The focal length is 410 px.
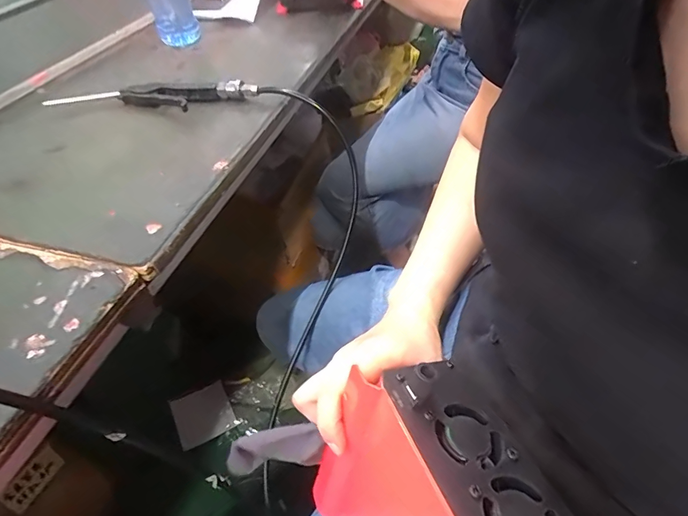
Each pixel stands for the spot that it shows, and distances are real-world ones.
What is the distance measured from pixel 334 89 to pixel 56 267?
1.33 metres

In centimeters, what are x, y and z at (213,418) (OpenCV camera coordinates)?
(-30.4, 37.4, 96.2)

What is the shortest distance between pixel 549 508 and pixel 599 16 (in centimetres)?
22.6

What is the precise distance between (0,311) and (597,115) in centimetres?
40.4

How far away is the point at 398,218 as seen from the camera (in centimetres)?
104.8

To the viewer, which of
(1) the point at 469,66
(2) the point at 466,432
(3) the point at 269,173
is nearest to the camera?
(2) the point at 466,432

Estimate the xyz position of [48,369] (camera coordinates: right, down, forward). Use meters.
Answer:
(-0.200, 0.075, 0.279)

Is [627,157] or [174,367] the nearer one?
[627,157]

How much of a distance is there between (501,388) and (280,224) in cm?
67.6

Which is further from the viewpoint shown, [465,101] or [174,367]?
[174,367]

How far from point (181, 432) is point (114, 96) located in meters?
0.73

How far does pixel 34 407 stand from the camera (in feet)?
0.87

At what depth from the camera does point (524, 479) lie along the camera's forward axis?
206mm

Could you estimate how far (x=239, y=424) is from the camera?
954 mm

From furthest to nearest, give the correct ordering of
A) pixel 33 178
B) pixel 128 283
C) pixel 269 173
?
pixel 269 173 → pixel 33 178 → pixel 128 283

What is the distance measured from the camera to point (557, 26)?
200mm

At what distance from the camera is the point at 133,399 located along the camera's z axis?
2.952ft

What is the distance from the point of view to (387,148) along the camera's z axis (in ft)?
2.86

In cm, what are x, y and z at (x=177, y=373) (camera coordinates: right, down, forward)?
(-38.9, 27.1, 96.5)

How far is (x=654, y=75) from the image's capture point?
0.15 meters

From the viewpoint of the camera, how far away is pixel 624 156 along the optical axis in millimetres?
168

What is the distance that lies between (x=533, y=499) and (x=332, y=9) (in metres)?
0.81

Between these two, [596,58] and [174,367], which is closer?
[596,58]
